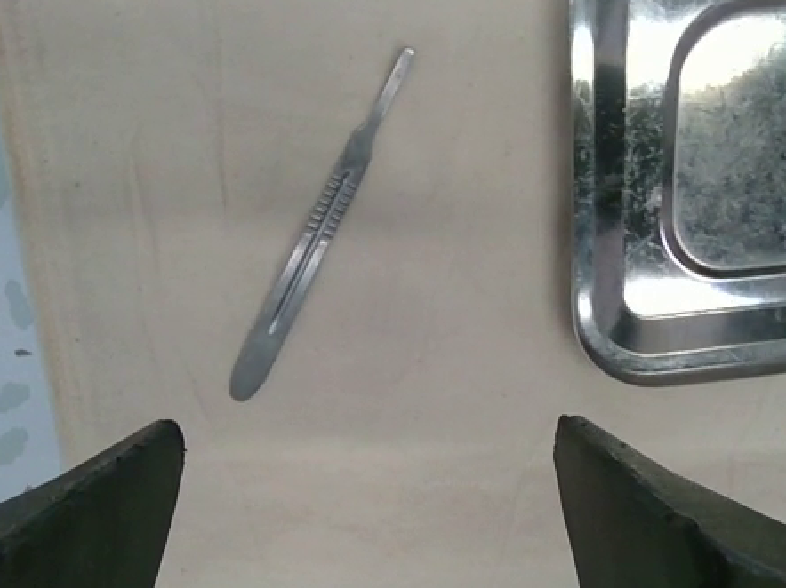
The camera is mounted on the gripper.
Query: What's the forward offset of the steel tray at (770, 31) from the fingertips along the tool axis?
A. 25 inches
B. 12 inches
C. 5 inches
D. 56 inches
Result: C. 5 inches
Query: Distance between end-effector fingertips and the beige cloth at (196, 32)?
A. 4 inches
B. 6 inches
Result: B. 6 inches
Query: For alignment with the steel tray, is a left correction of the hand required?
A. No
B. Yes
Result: A. No
